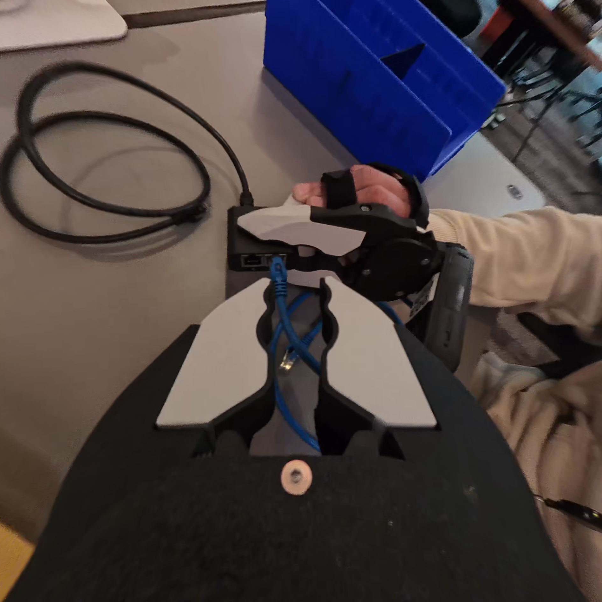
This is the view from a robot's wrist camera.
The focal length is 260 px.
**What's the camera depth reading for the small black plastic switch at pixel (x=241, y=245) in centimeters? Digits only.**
18.2

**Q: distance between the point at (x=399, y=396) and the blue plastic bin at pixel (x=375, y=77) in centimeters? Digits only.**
34.2

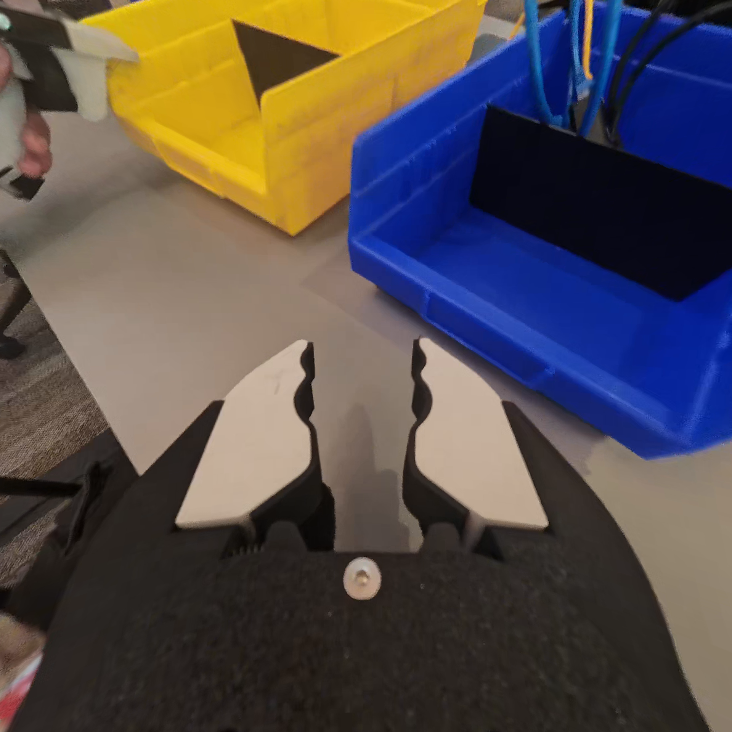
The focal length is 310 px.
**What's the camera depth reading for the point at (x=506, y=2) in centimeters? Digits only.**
248.5

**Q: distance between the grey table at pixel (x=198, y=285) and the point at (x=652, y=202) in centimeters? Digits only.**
32.7

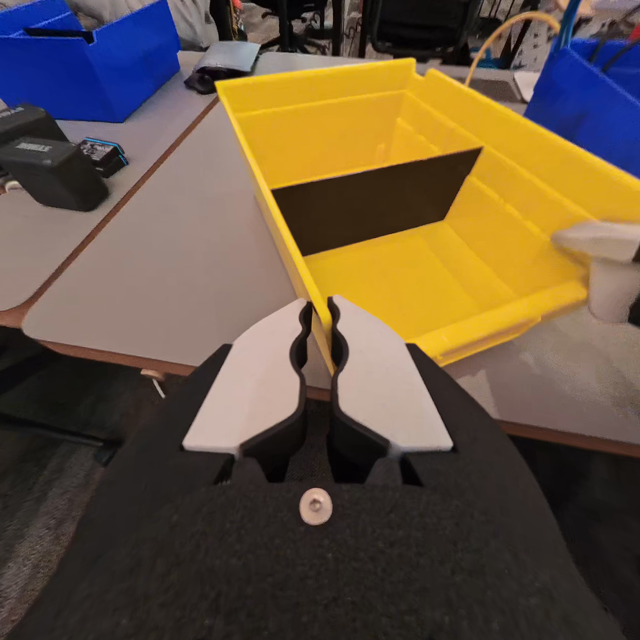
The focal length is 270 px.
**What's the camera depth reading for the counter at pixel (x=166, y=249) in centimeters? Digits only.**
27.6

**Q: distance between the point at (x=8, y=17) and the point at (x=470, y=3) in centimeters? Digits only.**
178.3

